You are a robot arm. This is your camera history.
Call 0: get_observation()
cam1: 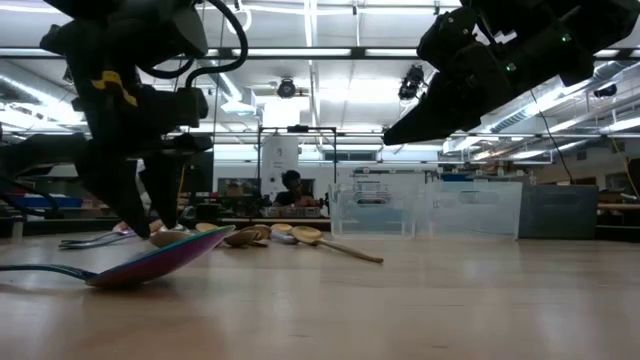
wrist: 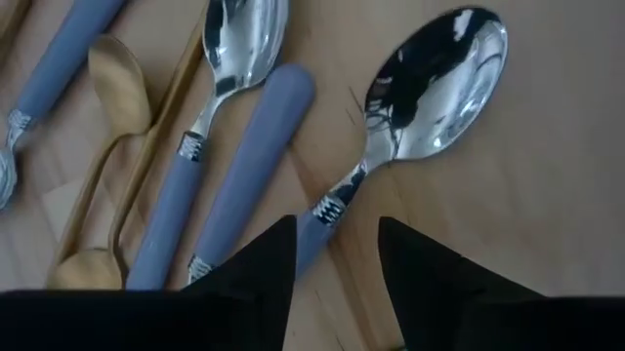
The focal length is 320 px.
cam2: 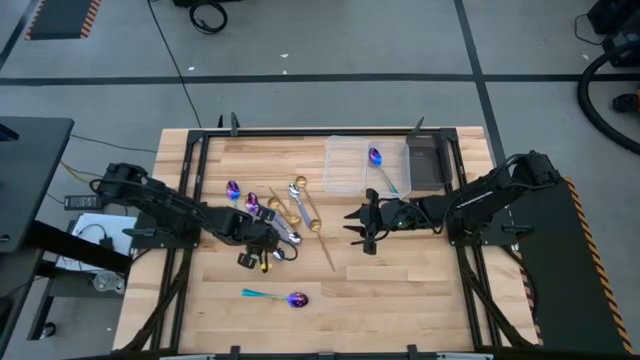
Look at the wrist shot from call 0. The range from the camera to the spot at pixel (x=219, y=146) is 14 cm.
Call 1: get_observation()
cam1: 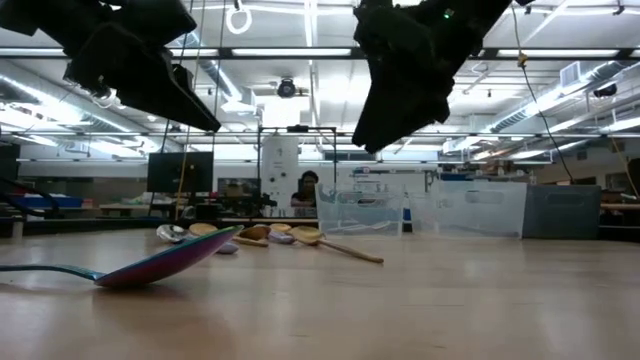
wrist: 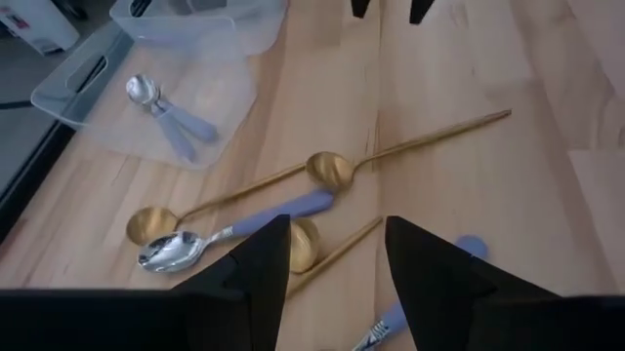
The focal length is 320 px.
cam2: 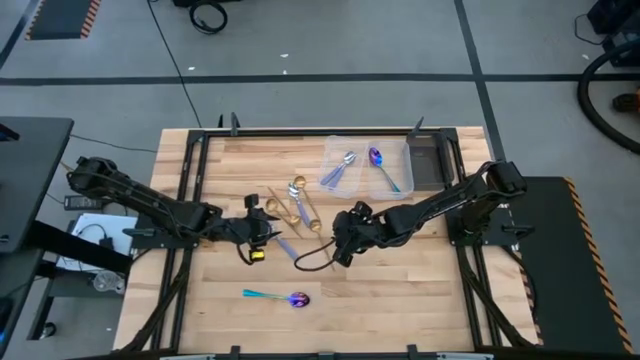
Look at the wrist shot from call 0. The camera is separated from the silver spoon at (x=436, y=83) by 10 cm.
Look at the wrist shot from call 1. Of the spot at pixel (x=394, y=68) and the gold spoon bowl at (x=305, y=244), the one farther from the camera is the spot at pixel (x=394, y=68).
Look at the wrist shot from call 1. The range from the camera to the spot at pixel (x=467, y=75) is 30 cm.
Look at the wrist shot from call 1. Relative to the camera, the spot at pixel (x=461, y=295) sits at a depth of 6 cm.
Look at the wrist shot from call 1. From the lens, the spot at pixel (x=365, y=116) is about 30 cm away.
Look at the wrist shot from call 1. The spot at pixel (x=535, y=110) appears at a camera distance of 26 cm.
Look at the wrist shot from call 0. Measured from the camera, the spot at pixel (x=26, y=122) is 15 cm away.
